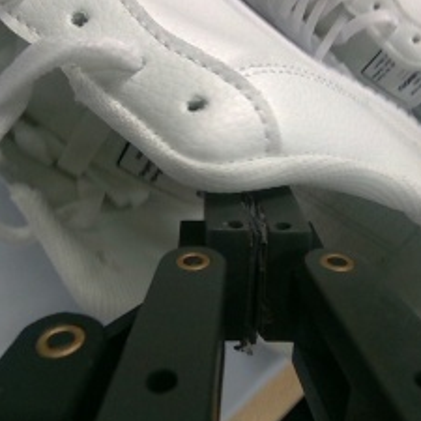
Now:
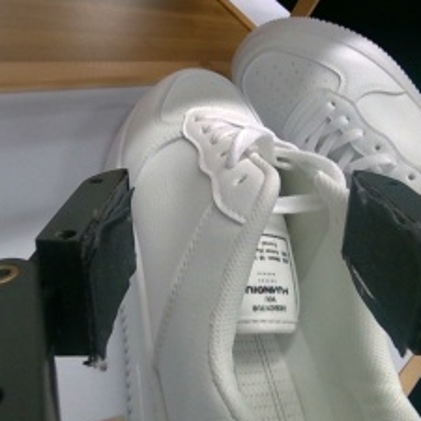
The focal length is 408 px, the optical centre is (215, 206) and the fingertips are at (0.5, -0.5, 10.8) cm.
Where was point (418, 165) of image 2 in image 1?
out of view
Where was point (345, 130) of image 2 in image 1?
out of view
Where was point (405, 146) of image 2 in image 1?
[410, 1]
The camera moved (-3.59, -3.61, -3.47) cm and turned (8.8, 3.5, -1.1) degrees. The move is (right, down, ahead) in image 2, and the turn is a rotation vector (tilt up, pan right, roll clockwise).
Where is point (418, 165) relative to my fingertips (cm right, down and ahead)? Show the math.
Match in image 1: out of view, so can't triangulate
Depth ≈ 28.5 cm
Right of the camera = (x − centre x) × depth / focal length = (418 − 215) × 28.5 / 408 = 14.2 cm
Down from the camera = (y − centre y) × depth / focal length = (165 − 206) × 28.5 / 408 = -2.9 cm
From the fingertips = (right, down, depth) − fingertips = (14.2, -2.9, 28.5) − (0.5, -0.5, 10.8) = (13.7, -2.4, 17.7) cm
Between the fingers? no
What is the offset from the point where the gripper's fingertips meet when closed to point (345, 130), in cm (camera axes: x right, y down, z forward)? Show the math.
Match in image 1: out of view, so can't triangulate
Depth ≈ 30.4 cm
Right of the camera = (x − centre x) × depth / focal length = (345 − 215) × 30.4 / 408 = 9.7 cm
Down from the camera = (y − centre y) × depth / focal length = (130 − 206) × 30.4 / 408 = -5.7 cm
From the fingertips = (right, down, depth) − fingertips = (9.7, -5.7, 30.4) − (0.5, -0.5, 10.8) = (9.2, -5.2, 19.6) cm
Between the fingers? no
